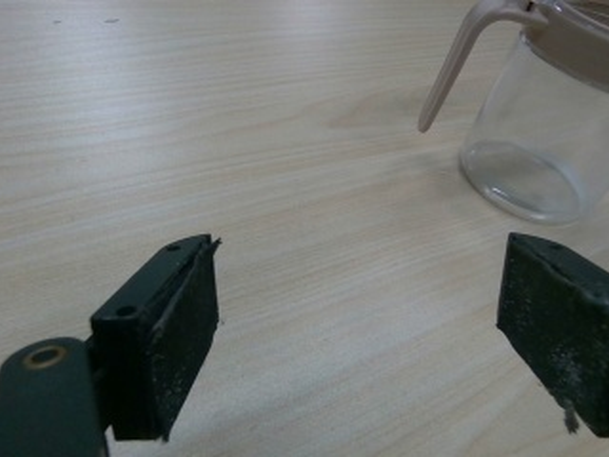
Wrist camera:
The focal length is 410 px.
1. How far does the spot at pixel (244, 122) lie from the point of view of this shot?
About 24.1 centimeters.
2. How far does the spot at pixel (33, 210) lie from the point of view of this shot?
About 17.3 centimeters.
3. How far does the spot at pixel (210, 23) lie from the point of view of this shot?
About 32.4 centimeters.
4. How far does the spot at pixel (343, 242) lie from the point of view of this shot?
About 18.9 centimeters.
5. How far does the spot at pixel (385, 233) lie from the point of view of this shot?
About 19.8 centimeters.
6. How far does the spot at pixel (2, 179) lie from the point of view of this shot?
About 18.0 centimeters.
